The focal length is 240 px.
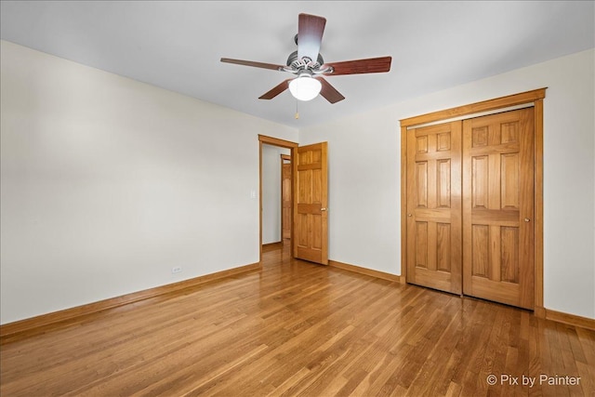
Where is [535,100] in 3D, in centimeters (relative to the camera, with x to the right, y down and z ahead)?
(247, -102, 252)

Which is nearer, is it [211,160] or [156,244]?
[156,244]

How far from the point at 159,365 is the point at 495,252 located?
347 centimetres

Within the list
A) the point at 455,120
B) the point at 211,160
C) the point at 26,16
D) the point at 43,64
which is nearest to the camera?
the point at 26,16

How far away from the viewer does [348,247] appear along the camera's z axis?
4113 mm

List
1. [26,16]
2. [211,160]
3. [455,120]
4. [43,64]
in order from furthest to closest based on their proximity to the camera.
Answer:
[211,160] → [455,120] → [43,64] → [26,16]

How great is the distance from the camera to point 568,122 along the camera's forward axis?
7.72ft

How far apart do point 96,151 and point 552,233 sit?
4815mm

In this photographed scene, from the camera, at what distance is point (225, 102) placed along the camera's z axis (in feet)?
11.7

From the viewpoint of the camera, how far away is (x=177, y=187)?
3.25 meters

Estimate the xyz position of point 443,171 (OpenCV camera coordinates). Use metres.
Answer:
(1.89, -0.35, 3.12)

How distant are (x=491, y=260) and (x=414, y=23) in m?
2.63

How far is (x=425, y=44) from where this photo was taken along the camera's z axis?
2148 mm

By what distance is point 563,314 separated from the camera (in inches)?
92.4

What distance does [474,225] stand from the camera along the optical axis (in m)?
2.90

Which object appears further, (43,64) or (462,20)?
(43,64)

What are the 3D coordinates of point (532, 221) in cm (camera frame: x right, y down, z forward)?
(247, 24, 255)

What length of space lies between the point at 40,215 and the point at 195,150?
1726 mm

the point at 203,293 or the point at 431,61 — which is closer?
the point at 431,61

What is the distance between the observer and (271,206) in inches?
251

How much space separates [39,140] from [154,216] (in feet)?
4.13

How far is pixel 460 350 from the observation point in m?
1.93

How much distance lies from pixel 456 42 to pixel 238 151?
9.94 ft
